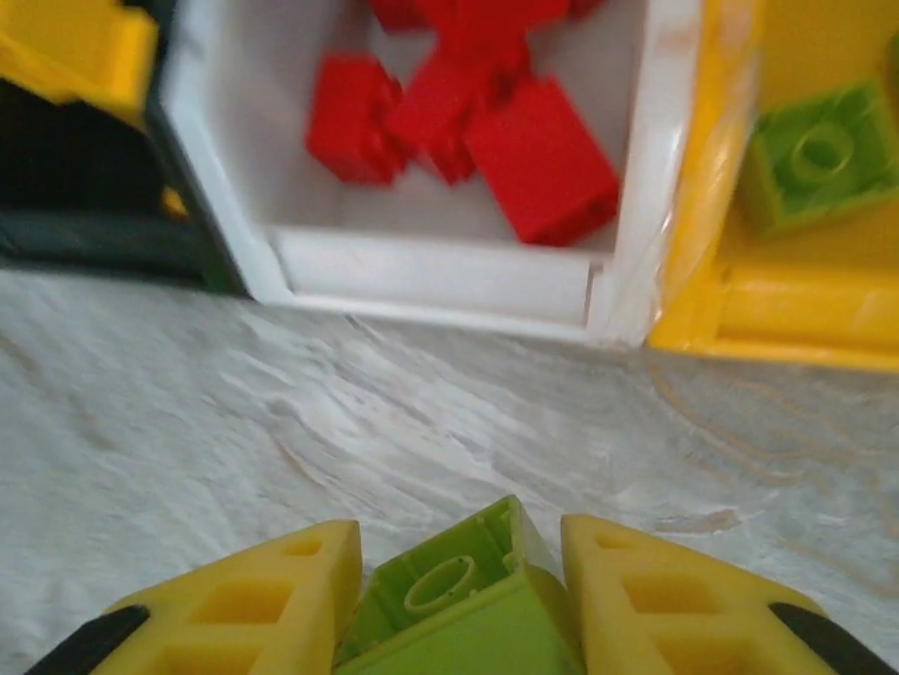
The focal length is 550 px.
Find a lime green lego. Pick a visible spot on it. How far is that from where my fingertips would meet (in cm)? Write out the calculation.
Where the fingertips would meet: pixel (457, 546), depth ~ 9.3 cm
Lime green lego: pixel (822, 158), depth ~ 14.6 cm
Forward = object depth - fingertip depth = 14.6 - 9.3 = 5.3 cm
Right of the fingertips ~ 9.9 cm
Down from the fingertips ~ -8.4 cm
Straight-line distance = sqrt(forward**2 + right**2 + down**2) = sqrt(5.3**2 + 9.9**2 + (-8.4)**2) = 14.0 cm
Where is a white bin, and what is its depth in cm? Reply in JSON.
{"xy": [416, 252], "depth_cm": 15.1}
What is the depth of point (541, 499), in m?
0.179
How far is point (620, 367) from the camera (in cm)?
17.6
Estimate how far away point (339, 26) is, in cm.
18.6
